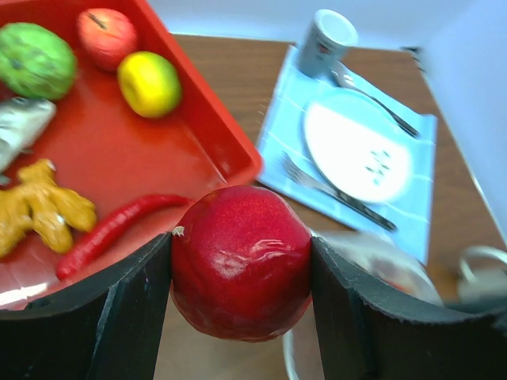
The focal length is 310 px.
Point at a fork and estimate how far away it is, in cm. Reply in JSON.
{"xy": [296, 174], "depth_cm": 44.7}
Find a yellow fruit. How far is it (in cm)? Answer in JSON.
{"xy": [150, 86], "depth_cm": 34.1}
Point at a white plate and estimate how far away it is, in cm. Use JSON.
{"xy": [367, 164], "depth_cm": 50.1}
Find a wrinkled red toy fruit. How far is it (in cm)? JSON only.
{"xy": [240, 247], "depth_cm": 11.9}
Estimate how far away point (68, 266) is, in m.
0.28
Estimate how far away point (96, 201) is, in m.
0.34
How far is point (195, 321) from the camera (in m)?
0.13
